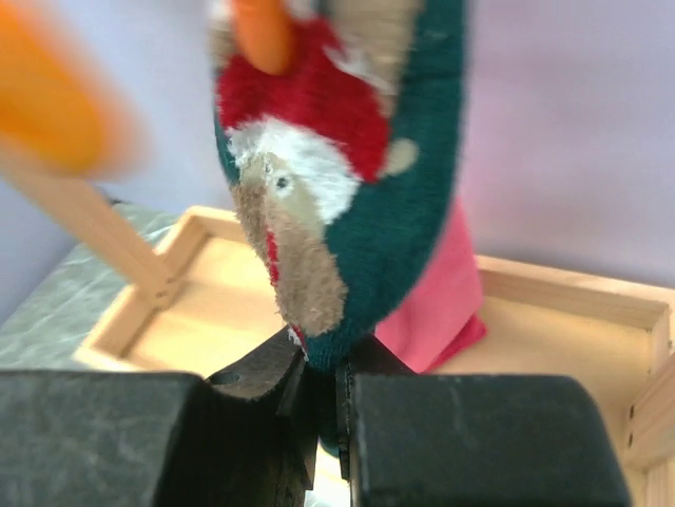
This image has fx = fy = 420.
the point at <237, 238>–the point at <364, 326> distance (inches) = 20
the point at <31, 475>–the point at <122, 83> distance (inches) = 22
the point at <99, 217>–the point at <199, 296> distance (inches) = 6
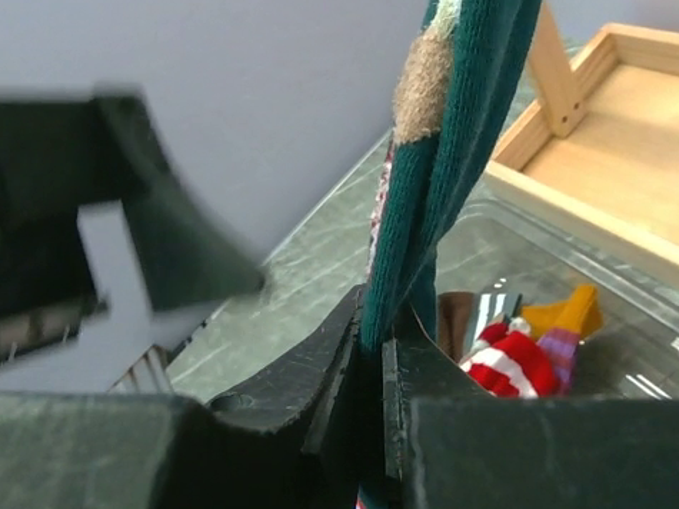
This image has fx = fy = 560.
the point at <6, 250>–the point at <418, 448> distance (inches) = 9
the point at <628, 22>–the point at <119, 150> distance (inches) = 25
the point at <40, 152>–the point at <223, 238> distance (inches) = 3
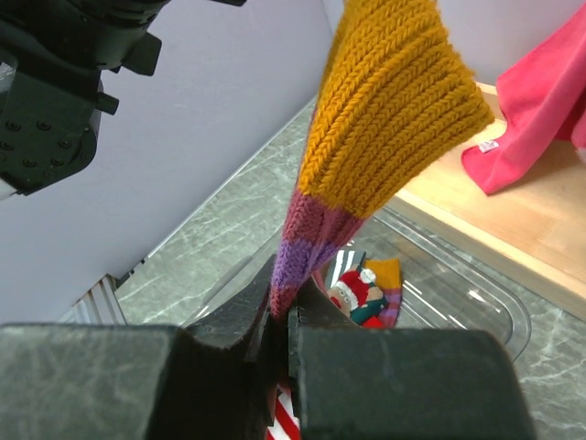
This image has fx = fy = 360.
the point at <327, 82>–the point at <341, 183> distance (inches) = 1
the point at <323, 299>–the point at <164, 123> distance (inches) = 26
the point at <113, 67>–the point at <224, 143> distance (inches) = 22
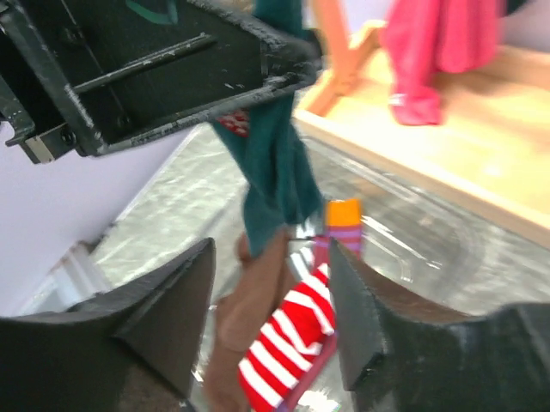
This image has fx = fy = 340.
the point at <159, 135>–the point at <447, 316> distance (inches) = 4
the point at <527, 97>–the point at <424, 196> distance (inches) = 8
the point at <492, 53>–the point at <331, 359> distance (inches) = 18
